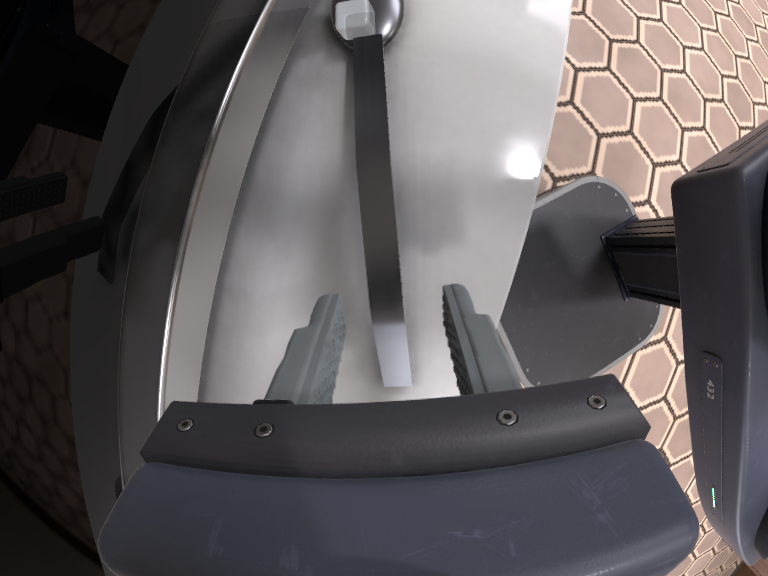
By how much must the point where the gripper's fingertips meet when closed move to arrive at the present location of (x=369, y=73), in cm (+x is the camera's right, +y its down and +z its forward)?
(-1.2, -13.3, 2.0)

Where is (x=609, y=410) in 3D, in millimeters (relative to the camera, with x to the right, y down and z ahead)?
(47, 26, 62)

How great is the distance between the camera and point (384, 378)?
0.720ft

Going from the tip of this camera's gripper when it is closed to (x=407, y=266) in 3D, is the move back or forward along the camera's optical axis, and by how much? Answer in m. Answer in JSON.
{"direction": "forward", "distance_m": 0.056}

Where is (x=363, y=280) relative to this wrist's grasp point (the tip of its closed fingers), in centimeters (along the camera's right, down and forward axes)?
(-1.7, -1.4, 5.8)

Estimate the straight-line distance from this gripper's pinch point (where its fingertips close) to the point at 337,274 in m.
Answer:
0.070

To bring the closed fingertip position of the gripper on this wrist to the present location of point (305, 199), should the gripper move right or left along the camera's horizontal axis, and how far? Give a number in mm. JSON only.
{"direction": "left", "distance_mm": 53}

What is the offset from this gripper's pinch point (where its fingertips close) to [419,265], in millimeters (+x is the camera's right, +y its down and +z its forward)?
(18, -23, 56)

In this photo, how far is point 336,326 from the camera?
0.479 feet

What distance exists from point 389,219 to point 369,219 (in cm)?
1.0

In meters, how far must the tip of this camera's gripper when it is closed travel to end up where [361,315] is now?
0.064

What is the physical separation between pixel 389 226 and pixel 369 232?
0.011 metres

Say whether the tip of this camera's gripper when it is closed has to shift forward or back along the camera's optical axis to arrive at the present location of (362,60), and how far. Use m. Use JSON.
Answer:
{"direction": "forward", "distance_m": 0.021}

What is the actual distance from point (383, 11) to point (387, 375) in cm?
23.4

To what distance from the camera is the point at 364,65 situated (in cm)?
18.4

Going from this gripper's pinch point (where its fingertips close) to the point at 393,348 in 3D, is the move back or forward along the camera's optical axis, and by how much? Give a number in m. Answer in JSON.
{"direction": "forward", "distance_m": 0.042}

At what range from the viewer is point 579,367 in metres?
0.799

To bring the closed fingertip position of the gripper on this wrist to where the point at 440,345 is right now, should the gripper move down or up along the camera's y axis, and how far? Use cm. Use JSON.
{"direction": "down", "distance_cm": 2.7}

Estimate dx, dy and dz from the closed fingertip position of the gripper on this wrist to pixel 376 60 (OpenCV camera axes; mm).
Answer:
(-8, -143, 20)

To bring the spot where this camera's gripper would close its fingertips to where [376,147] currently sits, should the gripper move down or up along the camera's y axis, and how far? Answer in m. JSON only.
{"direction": "up", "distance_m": 0.082}
